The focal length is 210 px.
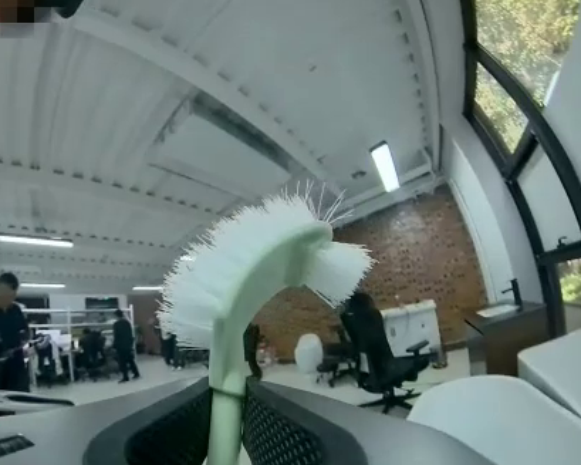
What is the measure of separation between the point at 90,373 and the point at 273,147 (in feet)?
29.526

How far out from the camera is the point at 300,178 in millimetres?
5257

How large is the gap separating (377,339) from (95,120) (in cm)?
475.1

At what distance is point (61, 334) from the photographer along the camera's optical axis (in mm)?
4014

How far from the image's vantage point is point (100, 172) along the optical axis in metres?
2.950

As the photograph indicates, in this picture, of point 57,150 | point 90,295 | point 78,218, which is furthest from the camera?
point 90,295

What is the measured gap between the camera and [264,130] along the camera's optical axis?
10.388ft

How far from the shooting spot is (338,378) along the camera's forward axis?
13.622ft

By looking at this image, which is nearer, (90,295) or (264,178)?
(264,178)

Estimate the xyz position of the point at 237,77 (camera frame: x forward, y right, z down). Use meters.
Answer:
(2.592, -0.576, -2.118)

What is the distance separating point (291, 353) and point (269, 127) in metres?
6.577

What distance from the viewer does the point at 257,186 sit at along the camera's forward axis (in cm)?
406.5

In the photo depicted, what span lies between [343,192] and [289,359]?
5.454 m

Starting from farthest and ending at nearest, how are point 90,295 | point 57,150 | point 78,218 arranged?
1. point 90,295
2. point 78,218
3. point 57,150

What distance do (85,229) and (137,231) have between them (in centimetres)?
148.6

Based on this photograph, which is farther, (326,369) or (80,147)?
(326,369)

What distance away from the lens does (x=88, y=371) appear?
4165mm

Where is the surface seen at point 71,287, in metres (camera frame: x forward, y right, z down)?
(4.938, -7.794, 1.812)

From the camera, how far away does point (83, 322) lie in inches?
187.55

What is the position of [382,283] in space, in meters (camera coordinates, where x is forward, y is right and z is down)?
(5.908, 2.591, 1.333)

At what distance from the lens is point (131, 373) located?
4626 mm

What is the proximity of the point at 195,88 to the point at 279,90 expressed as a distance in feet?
3.964

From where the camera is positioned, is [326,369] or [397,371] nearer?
[397,371]
